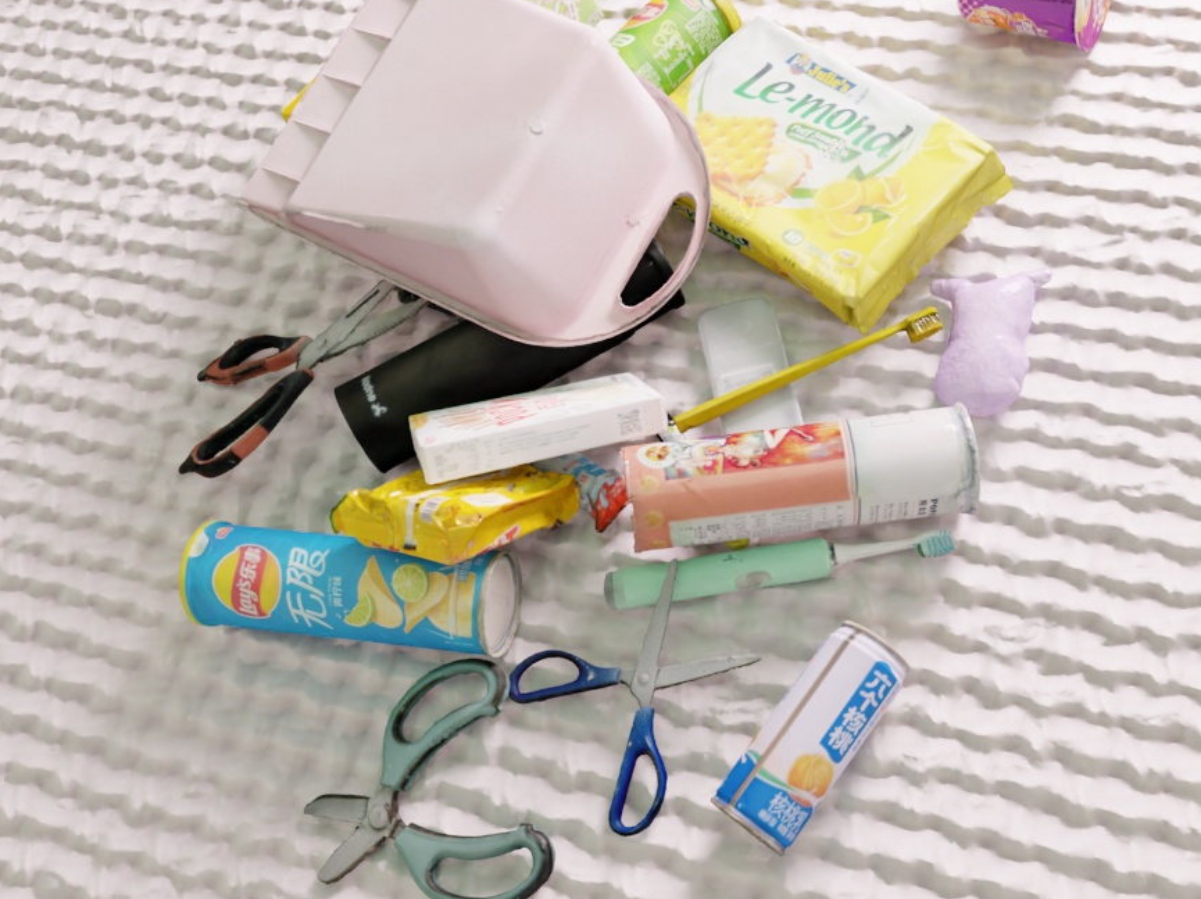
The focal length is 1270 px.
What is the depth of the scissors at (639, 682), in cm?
78.9
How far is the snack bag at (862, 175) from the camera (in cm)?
90.3
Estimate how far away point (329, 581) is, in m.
0.793
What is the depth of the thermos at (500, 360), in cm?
89.4
